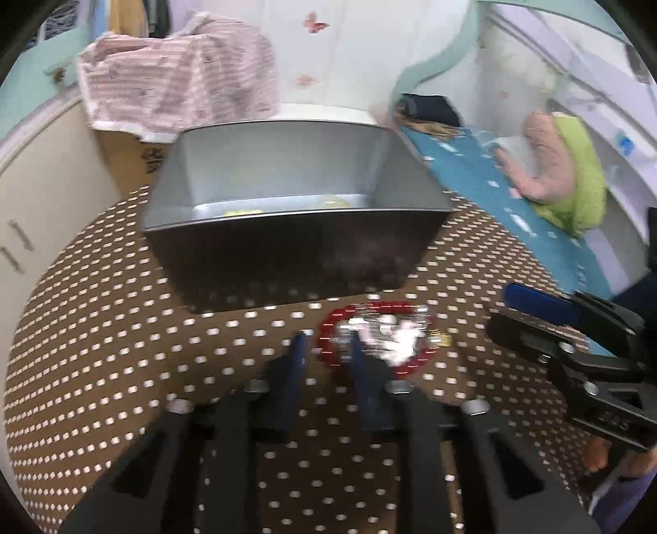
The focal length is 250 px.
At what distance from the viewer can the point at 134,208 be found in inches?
6.68

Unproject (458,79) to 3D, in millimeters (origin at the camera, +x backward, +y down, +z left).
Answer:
(-1028, -1172, -769)

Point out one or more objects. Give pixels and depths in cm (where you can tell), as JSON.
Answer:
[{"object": "red bead bracelet", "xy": [405, 305]}, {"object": "grey metal box", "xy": [288, 263], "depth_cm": 11.4}]

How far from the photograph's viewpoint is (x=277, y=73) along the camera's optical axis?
1.018 meters

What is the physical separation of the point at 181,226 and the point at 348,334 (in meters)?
0.099

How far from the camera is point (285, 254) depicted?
0.355ft

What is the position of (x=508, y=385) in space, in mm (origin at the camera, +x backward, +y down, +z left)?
(-134, 77, -126)

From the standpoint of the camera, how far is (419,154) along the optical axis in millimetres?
961

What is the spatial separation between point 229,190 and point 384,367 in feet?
0.528

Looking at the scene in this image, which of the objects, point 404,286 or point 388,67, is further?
point 388,67

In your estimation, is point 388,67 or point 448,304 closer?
point 448,304

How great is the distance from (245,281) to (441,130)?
1.368m

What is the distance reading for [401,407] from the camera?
7.0 cm

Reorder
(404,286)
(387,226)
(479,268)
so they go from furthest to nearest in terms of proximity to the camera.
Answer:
(479,268)
(404,286)
(387,226)

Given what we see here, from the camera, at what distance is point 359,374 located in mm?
90

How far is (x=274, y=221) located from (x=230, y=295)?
0.183 feet

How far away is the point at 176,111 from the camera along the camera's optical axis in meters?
0.486

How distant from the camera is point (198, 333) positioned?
0.126 metres
